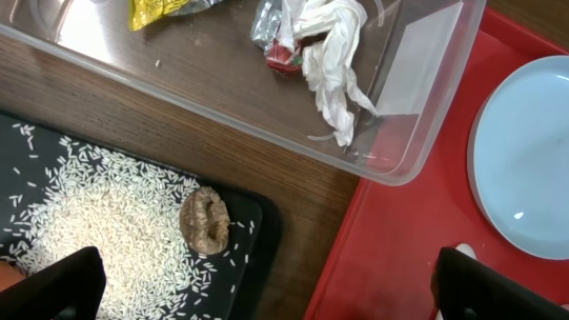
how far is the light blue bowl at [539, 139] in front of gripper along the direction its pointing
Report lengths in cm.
Around 22.4 cm.
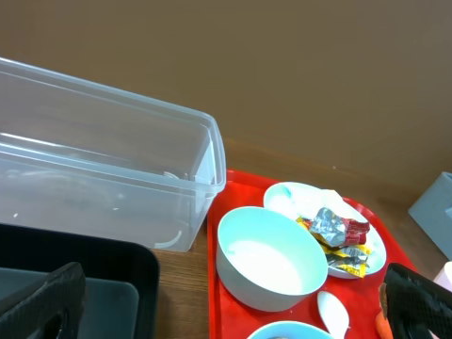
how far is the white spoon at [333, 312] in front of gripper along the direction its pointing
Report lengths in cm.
Around 14.7 cm.
